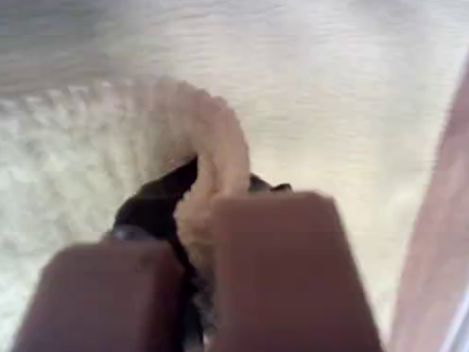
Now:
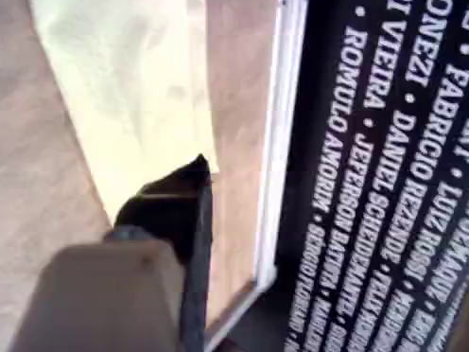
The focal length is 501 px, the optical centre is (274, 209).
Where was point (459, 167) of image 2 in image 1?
out of view
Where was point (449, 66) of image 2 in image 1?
out of view
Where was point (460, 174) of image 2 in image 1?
out of view
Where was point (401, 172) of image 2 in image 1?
out of view
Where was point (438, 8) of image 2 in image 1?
out of view
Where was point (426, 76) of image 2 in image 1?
out of view
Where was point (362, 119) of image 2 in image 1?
out of view
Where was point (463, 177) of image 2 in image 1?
out of view
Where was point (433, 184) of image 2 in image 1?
out of view
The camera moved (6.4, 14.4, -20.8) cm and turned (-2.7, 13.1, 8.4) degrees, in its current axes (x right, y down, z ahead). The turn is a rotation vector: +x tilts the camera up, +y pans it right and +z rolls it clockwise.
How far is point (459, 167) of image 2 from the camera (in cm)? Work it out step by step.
Same point in image 1: out of view, so can't triangulate
Depth ≈ 57.6 cm
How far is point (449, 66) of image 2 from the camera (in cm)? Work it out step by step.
Same point in image 1: out of view, so can't triangulate
Depth ≈ 52.4 cm
